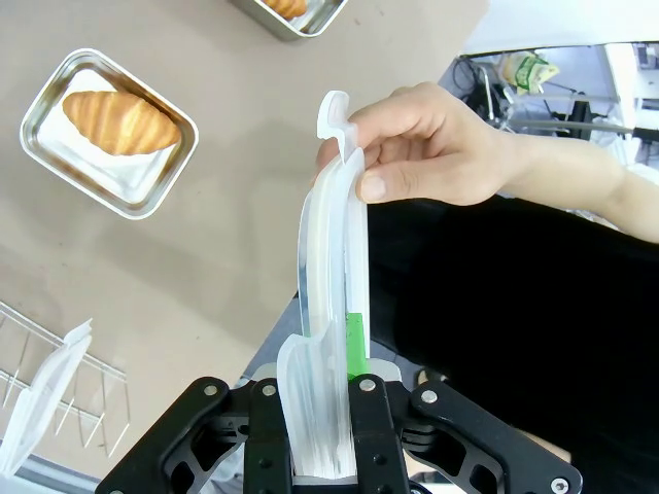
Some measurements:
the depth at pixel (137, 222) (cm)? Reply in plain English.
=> I'd say 41.1 cm.
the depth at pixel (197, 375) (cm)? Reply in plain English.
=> I'd say 49.9 cm.
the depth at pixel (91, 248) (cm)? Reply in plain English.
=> I'd say 38.5 cm.
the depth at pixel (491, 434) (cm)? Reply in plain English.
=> I'd say 7.9 cm.
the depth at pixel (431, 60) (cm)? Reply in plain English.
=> I'd say 59.9 cm.
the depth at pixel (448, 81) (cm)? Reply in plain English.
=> I'd say 180.0 cm.
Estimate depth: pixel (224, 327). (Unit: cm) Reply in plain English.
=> Maybe 50.9 cm.
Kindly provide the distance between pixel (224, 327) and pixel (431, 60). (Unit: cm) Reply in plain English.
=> Best guess: 57.1 cm.
